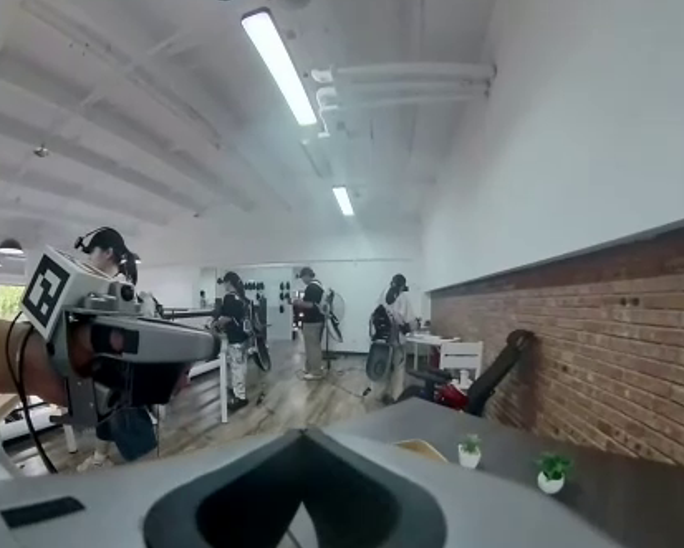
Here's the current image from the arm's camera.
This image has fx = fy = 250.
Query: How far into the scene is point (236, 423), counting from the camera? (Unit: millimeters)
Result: 1983 mm or so.
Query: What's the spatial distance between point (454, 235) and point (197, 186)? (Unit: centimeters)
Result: ~433.9 cm
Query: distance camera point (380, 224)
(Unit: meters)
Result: I'd estimate 5.232 m.
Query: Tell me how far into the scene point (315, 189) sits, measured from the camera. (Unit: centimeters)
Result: That's 472.5 cm.
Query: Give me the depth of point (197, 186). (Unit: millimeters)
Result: The depth is 4133 mm.
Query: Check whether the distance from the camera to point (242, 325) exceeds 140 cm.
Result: yes
